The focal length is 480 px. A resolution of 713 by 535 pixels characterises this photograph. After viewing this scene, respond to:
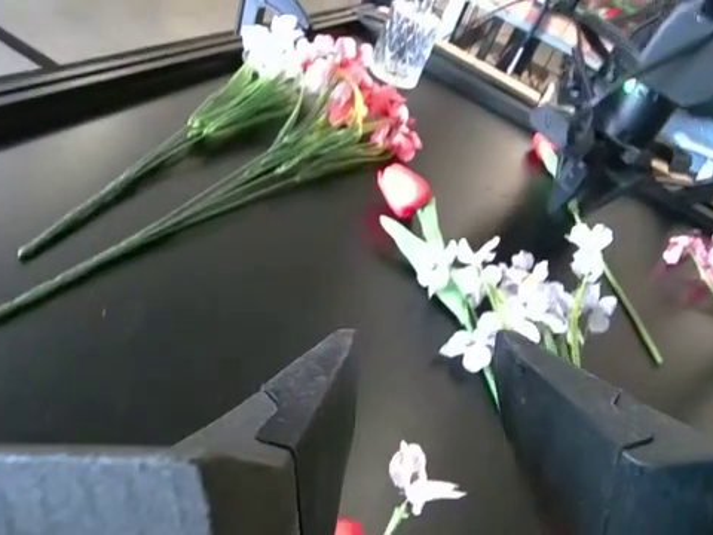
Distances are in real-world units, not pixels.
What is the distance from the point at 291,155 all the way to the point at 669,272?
401 mm

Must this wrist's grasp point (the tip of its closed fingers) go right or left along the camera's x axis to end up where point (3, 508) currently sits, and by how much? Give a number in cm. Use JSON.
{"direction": "left", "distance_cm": 4.3}

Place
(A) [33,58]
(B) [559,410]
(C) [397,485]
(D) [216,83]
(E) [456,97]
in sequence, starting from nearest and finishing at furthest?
(B) [559,410] → (C) [397,485] → (D) [216,83] → (E) [456,97] → (A) [33,58]

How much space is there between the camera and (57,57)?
1.995 metres

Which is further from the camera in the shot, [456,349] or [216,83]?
[216,83]

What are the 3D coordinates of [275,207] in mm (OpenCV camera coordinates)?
(-58, -44, 354)

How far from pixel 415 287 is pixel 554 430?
0.264 metres

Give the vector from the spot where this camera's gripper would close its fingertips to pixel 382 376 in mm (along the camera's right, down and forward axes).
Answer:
(-2, 43, 167)

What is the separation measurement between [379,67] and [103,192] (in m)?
0.391

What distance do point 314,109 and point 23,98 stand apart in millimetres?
210

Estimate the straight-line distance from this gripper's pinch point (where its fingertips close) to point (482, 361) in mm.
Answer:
202

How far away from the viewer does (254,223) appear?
33.3 centimetres

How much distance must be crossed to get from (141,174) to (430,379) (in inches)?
9.11

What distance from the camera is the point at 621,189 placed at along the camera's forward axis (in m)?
0.463

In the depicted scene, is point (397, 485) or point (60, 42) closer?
point (397, 485)

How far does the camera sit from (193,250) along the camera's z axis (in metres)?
0.300

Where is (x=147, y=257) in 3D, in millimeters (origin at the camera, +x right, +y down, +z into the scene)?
(-120, -6, 286)

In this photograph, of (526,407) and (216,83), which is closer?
(526,407)

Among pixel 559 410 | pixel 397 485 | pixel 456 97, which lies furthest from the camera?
pixel 456 97

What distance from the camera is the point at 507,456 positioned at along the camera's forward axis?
0.861 ft

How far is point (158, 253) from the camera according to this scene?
0.290 metres

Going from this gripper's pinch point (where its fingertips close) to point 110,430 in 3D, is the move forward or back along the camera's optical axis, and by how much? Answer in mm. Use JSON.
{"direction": "forward", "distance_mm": 104}

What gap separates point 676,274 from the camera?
1.584 feet

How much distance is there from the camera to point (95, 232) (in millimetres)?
286

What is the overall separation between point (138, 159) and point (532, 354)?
327 mm

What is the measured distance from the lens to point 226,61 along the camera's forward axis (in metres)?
0.485

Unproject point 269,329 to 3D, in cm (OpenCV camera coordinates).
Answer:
(-4.8, 3.5, 27.5)
